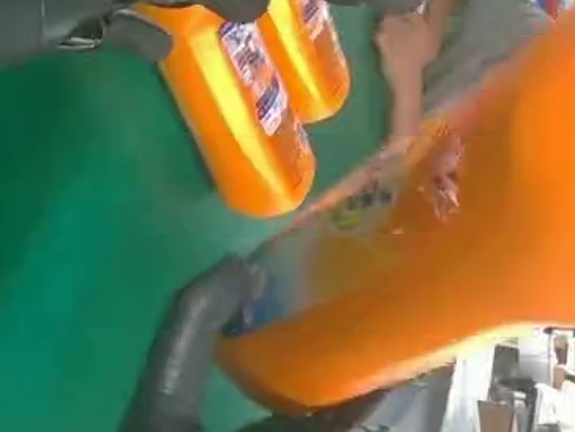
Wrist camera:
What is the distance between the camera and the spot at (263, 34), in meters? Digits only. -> 0.50
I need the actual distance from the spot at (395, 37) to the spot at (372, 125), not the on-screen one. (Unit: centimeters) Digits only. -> 12
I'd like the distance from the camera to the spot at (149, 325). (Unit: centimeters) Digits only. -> 44
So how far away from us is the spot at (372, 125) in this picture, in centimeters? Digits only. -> 89
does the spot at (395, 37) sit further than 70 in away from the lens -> No
